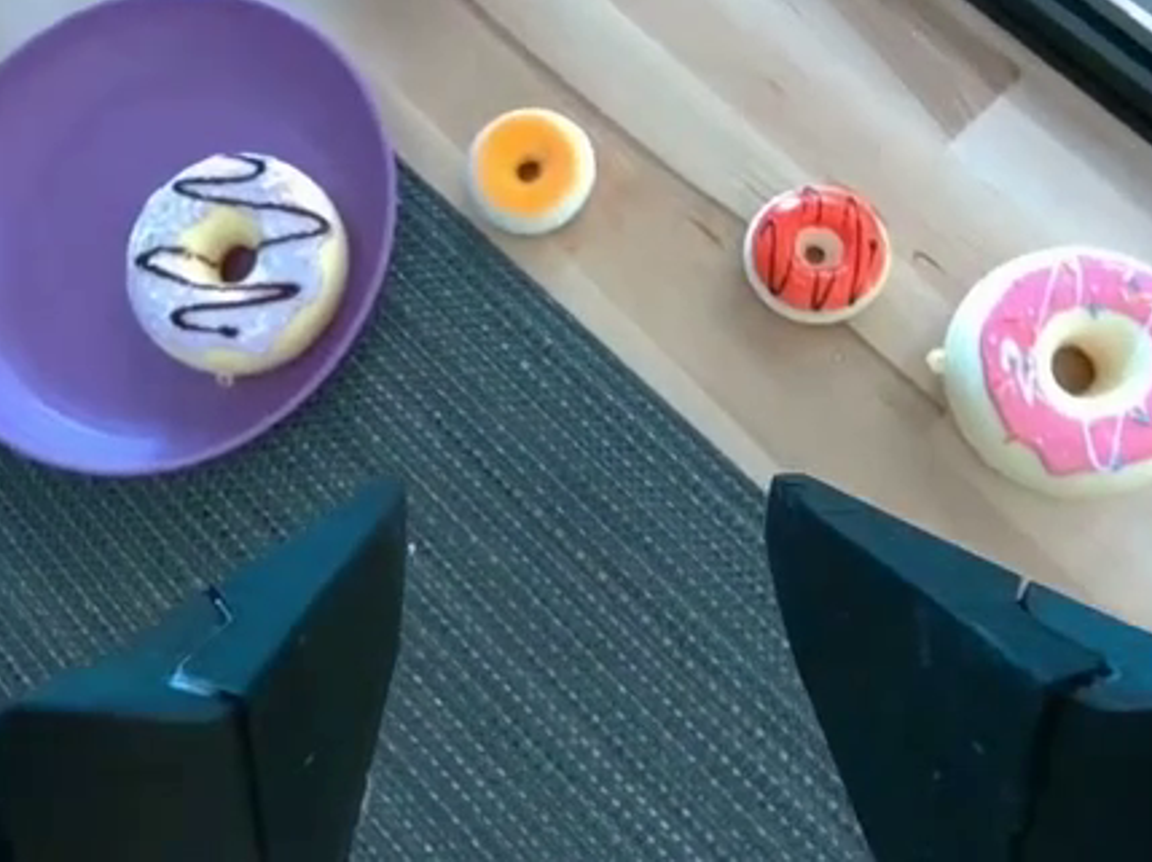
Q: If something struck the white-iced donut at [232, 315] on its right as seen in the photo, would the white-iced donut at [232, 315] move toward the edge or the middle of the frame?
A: The edge.
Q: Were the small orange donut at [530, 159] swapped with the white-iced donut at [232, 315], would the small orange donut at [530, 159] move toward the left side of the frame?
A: Yes.
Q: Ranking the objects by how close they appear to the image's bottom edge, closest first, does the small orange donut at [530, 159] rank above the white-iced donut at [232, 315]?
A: No.
